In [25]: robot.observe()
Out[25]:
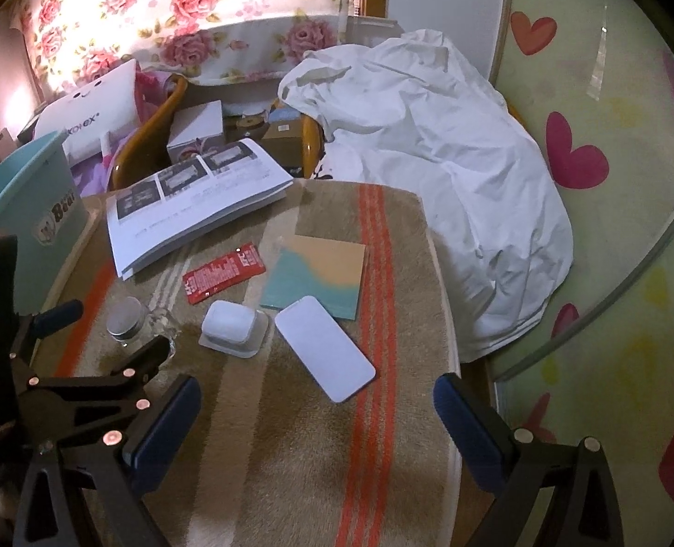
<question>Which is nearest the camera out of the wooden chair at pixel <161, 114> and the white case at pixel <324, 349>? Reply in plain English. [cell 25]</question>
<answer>The white case.</answer>
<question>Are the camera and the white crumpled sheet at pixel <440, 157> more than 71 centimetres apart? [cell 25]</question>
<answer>no</answer>
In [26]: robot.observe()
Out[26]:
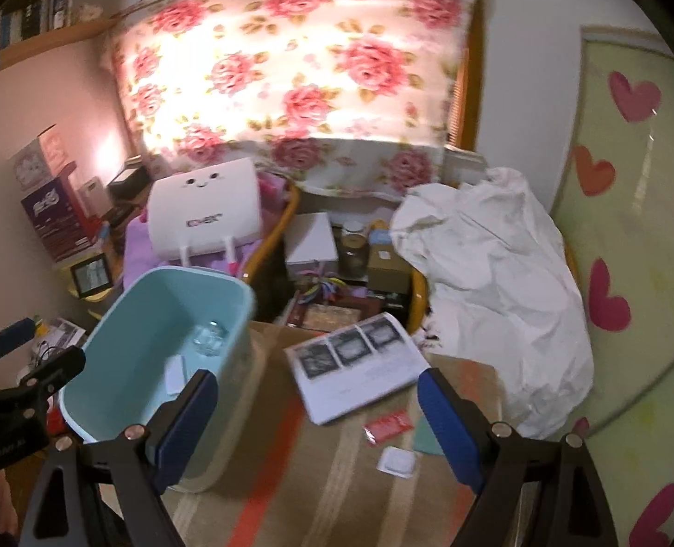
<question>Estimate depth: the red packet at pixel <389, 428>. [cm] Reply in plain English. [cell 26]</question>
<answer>43.0 centimetres or so.</answer>
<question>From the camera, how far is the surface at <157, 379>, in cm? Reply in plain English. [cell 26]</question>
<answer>43.9 centimetres from the camera.</answer>
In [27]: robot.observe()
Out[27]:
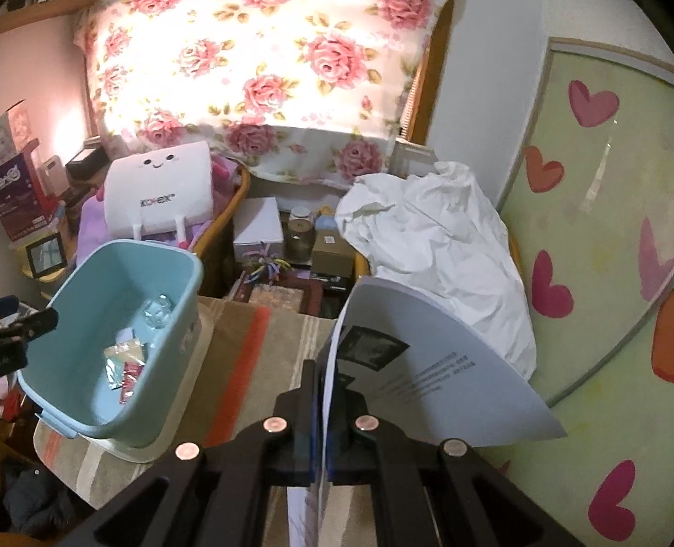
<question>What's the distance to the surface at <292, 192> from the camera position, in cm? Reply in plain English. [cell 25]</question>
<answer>About 35.5 centimetres from the camera.</answer>
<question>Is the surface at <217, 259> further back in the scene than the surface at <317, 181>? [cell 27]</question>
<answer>no</answer>
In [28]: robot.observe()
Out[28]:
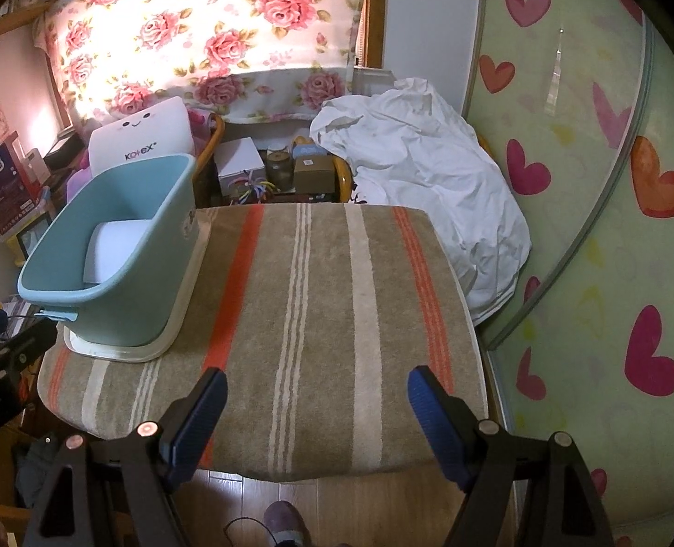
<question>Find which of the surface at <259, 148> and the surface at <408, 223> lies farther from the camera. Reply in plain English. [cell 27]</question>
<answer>That's the surface at <259, 148>.</answer>
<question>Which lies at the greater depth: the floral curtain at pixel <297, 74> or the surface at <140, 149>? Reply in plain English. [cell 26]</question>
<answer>The surface at <140, 149> is deeper.</answer>
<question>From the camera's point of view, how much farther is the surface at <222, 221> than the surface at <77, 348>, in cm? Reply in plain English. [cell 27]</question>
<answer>It's 51.1 centimetres farther away.</answer>
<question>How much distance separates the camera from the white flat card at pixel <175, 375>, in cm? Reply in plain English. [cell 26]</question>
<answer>About 44.3 centimetres from the camera.</answer>
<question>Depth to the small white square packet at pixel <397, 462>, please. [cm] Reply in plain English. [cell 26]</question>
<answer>Around 37.0 centimetres.</answer>
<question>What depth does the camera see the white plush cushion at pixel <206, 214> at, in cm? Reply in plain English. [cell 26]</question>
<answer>That's 81.0 centimetres.</answer>
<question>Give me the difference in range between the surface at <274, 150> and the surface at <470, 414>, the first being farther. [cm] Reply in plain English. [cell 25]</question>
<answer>The surface at <274, 150> is 67.7 centimetres farther back.</answer>
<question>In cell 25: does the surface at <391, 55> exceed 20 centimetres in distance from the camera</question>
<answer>yes</answer>
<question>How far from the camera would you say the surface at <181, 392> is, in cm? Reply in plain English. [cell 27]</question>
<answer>It's about 42.2 centimetres away.</answer>
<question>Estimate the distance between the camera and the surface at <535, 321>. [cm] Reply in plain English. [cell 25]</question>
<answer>Roughly 59.5 centimetres.</answer>
